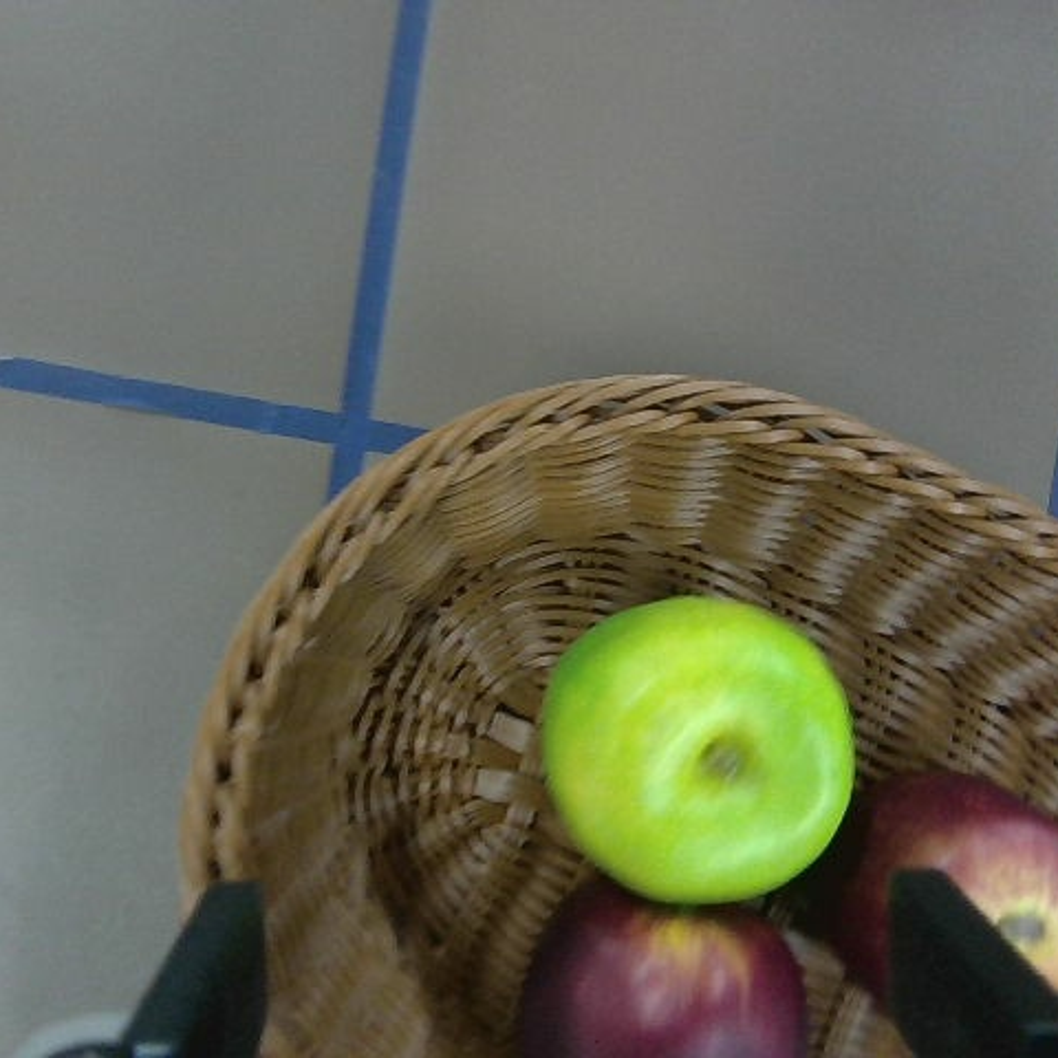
To separate the red apple at pixel (1054, 898) from the green apple at pixel (697, 717) by inserting the gripper between them, on which side of the green apple at pixel (697, 717) does it enter in the image, left or right? Answer: right
From the camera's view, does putting your hand on the right side of the green apple at pixel (697, 717) and pushing move the green apple at pixel (697, 717) toward the red apple at pixel (1054, 898)? Answer: no
If this picture were rotated 90 degrees clockwise, which of the green apple at pixel (697, 717) or the red apple at pixel (1054, 898) would be further left? Answer: the red apple
